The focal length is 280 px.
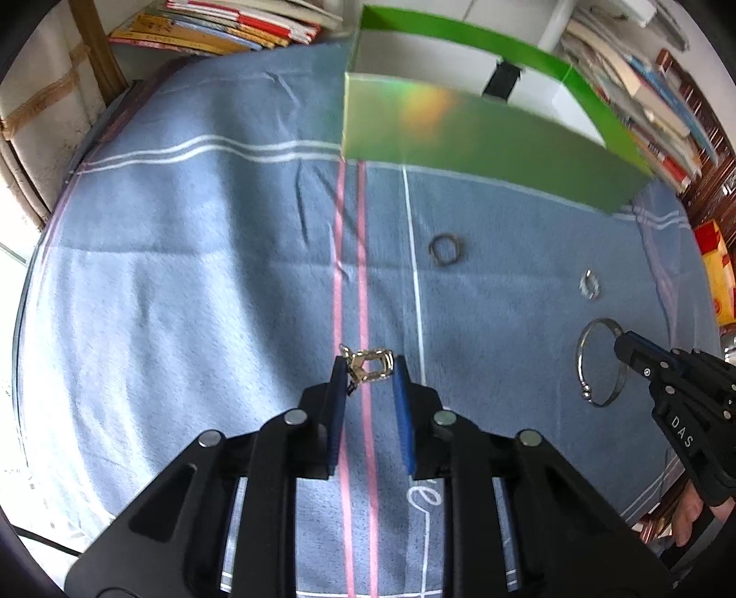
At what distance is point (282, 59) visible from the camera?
9.27 inches

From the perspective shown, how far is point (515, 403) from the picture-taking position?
146 millimetres

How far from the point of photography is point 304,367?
144mm

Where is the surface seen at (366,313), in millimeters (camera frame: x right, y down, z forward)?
(-1, 12, 157)

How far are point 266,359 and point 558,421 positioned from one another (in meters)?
0.189

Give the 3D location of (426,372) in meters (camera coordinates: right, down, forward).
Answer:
(0.032, 0.044, 0.149)

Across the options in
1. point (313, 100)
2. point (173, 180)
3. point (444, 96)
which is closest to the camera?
point (444, 96)

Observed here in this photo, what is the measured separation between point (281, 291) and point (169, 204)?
124mm

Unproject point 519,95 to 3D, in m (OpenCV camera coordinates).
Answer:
(0.192, -0.250, 0.257)

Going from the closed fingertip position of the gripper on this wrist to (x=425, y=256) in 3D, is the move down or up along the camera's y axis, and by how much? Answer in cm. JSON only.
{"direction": "up", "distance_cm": 5.7}

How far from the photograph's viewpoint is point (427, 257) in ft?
0.563

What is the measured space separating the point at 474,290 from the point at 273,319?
0.121m

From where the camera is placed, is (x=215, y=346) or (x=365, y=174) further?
(x=365, y=174)

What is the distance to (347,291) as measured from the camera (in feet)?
0.527

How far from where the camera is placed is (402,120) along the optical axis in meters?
0.152

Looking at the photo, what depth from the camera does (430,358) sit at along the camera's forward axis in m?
0.152

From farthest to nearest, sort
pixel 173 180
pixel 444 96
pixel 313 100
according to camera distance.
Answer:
pixel 313 100, pixel 173 180, pixel 444 96

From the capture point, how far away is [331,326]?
0.153 metres

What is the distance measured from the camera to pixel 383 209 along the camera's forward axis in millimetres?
181

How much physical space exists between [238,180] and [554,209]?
255 millimetres

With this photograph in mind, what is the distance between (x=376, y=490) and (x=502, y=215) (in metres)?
0.199

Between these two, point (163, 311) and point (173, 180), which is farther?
point (173, 180)

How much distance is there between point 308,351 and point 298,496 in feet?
0.271

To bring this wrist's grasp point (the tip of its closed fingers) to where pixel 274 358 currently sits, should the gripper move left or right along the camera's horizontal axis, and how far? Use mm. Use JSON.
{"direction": "left", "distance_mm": 50}

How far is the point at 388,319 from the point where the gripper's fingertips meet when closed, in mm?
35

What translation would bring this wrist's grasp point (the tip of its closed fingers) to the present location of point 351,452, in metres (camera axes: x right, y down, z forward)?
(-0.009, 0.049, 0.000)
